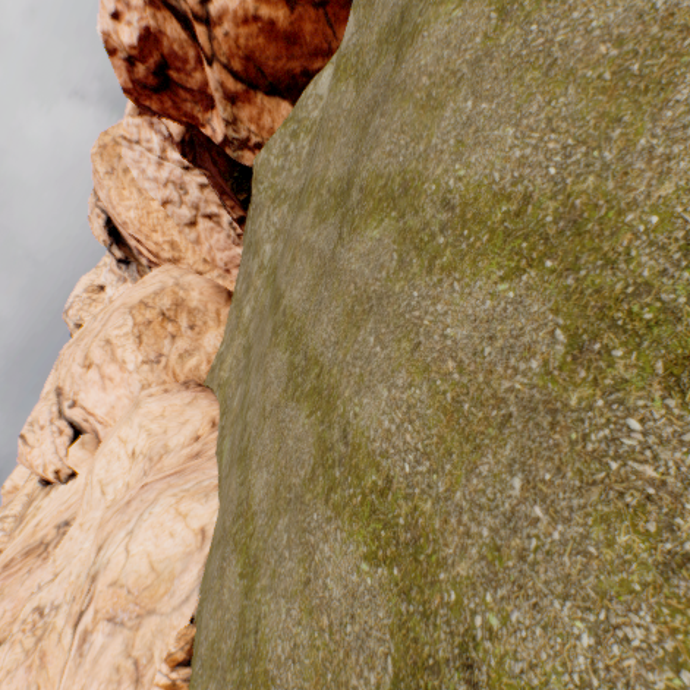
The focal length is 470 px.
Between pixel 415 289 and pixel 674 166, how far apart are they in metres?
2.84

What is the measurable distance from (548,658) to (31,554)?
34.4 metres

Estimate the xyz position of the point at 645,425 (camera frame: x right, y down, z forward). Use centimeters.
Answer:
(175, 47, 275)

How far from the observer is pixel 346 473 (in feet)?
18.6

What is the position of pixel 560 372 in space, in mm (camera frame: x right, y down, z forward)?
(1553, 197, 3400)

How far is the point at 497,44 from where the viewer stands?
18.0 ft

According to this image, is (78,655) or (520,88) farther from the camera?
(78,655)

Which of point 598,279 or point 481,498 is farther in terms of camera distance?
point 481,498

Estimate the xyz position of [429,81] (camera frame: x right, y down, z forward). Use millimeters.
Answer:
(1198, -3742, 6580)

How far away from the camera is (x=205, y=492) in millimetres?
14782

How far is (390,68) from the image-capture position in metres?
8.51

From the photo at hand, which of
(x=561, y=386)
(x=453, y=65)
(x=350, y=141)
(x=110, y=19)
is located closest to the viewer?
(x=561, y=386)

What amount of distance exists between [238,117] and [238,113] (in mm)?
279

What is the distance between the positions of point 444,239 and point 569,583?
143 inches

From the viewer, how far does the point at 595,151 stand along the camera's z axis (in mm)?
3844

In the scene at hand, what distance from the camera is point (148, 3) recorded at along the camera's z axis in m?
22.4

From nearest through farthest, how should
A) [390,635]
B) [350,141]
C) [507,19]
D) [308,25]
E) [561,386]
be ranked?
[561,386] → [390,635] → [507,19] → [350,141] → [308,25]

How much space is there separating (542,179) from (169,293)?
1224 inches

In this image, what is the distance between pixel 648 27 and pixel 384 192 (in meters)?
3.79

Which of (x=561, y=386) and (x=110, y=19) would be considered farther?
(x=110, y=19)

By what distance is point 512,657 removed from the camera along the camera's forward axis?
2.97 meters

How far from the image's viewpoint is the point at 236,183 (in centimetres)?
3378

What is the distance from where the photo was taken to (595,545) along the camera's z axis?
2760mm
